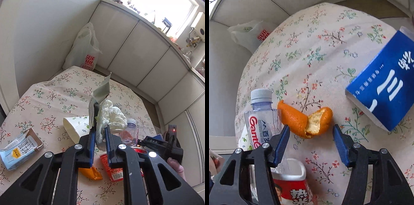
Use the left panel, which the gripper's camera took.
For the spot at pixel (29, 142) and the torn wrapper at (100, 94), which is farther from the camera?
spot at pixel (29, 142)

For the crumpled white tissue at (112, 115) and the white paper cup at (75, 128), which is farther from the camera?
white paper cup

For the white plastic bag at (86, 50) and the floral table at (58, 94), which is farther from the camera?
white plastic bag

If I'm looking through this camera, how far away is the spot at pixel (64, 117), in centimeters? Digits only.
27.9

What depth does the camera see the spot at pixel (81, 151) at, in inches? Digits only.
2.8

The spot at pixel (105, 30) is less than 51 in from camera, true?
Yes

